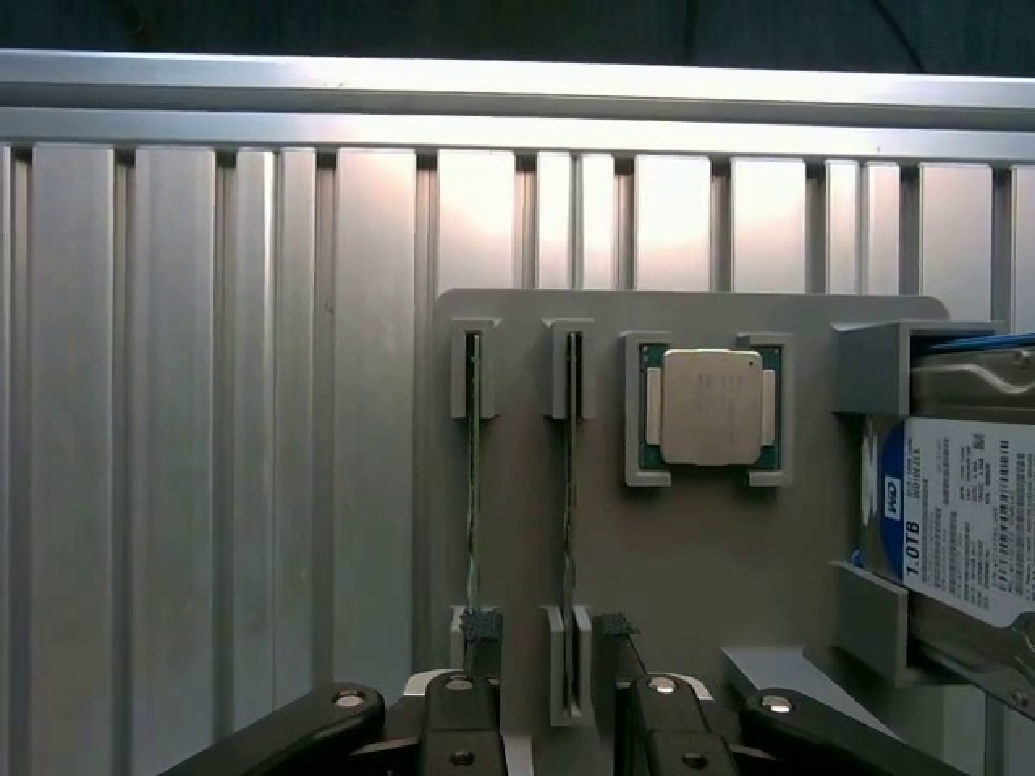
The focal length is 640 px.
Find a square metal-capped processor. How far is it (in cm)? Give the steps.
Location: (709, 387)
Edge pixels: (711, 350), (711, 464)
Apparent size = 464 − 350 = 114 px
Actual size ≈ 4.3 cm
Distance = focal length × actual size / apparent size = 640 × 4.3 / 114 = 24.1 cm
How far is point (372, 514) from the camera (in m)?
0.254
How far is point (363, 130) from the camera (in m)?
0.255
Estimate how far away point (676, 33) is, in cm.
112.7
